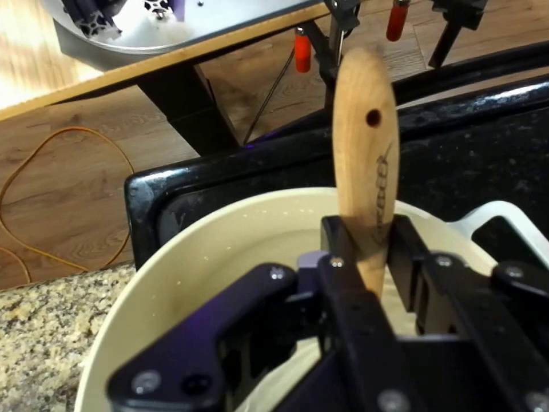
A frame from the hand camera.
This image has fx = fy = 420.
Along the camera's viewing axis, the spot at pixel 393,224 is six inches out.
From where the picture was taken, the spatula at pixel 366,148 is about six inches away.
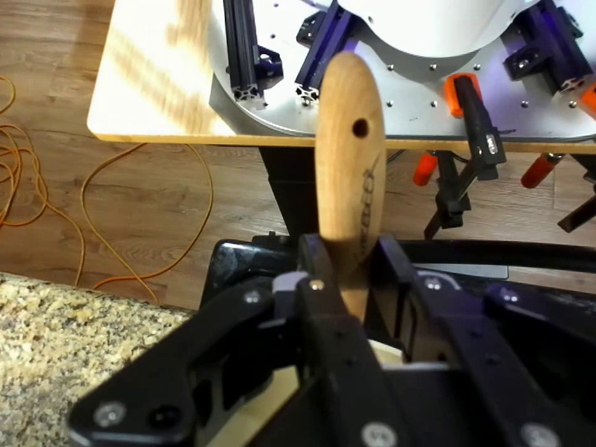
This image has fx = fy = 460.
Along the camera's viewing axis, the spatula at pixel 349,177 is six inches out.
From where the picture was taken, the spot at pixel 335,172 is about six inches away.
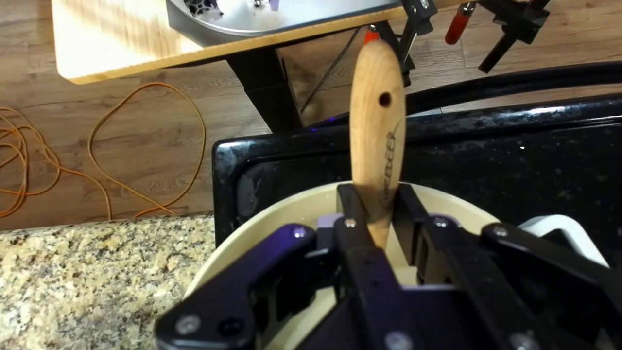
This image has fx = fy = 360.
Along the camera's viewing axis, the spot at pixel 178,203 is fifty-one inches out.
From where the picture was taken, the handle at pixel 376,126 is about six inches away.
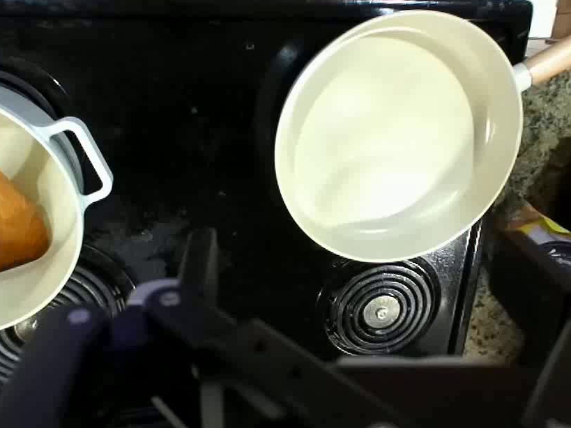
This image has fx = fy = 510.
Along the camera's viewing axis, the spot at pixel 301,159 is twenty-four inches out.
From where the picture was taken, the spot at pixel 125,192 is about twenty-three inches away.
